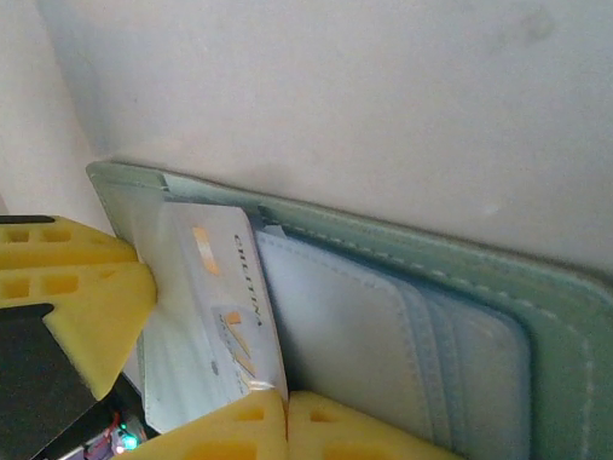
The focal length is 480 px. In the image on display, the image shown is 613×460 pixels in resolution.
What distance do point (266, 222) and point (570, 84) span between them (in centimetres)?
5.6

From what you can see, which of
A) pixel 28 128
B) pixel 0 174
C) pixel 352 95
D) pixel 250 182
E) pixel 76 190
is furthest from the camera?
pixel 0 174

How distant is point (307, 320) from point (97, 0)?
0.089 m

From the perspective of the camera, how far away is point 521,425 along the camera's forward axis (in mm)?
58

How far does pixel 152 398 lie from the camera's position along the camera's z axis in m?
0.180

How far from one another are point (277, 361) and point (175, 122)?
0.182 feet

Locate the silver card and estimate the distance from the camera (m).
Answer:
(208,317), 0.117 m

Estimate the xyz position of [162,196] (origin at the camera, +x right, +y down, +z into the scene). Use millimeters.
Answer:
(-37, -8, 120)

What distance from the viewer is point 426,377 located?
2.65 inches

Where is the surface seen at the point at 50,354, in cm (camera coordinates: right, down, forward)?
(-7.0, 3.4, 12.6)

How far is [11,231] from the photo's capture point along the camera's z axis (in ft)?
0.513

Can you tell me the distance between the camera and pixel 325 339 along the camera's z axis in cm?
8.3

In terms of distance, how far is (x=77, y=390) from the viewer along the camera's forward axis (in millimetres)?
135

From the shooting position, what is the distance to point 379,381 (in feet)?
0.250

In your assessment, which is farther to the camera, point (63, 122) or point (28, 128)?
point (28, 128)

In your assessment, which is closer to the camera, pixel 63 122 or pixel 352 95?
pixel 352 95

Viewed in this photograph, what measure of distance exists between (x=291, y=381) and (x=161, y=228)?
0.055 m

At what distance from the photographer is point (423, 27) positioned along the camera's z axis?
5.0cm
